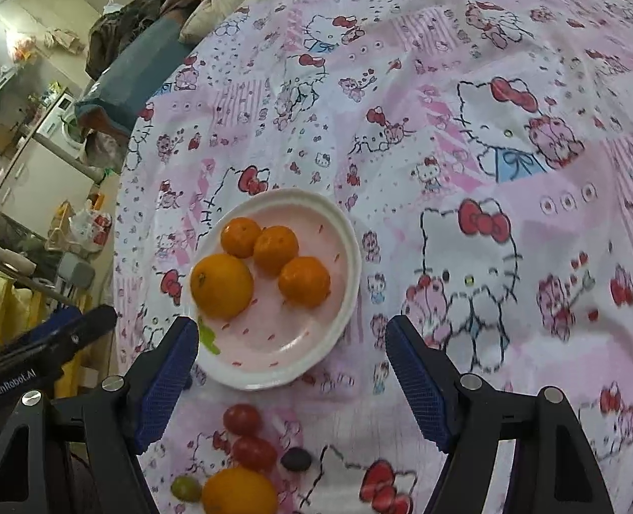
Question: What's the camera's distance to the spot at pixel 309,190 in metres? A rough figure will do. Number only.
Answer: 0.29

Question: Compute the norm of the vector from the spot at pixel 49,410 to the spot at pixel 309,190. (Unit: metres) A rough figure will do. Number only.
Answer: 0.27

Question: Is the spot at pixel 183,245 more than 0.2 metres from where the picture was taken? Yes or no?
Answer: yes

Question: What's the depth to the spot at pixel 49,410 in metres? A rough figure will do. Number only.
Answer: 0.06

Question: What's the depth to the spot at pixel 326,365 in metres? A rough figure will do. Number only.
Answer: 0.24

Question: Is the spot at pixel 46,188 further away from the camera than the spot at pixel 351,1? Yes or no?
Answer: yes

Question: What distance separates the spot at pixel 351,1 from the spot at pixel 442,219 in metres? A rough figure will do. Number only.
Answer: 0.51

